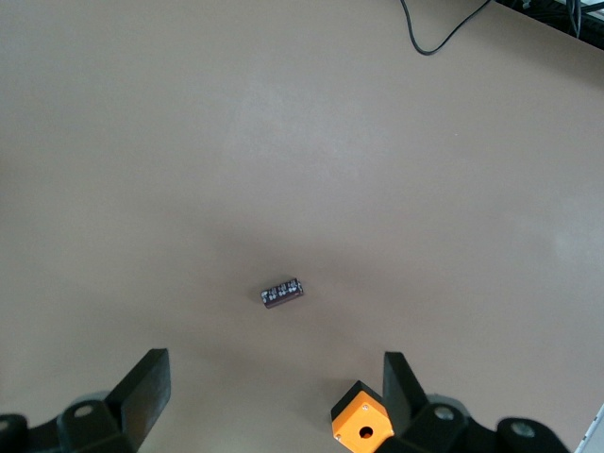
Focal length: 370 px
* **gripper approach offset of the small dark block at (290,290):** 40.1 cm
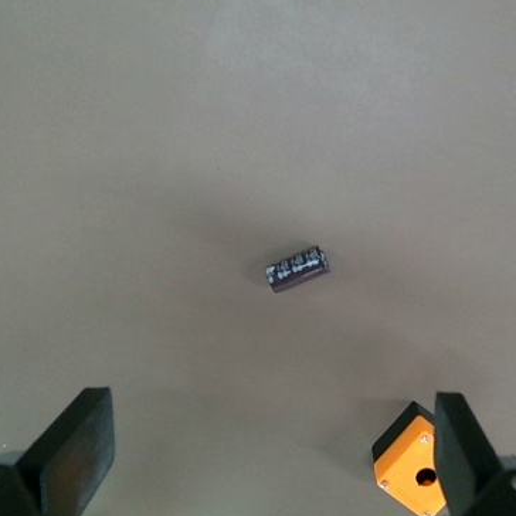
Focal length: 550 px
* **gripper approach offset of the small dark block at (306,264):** 40.0 cm
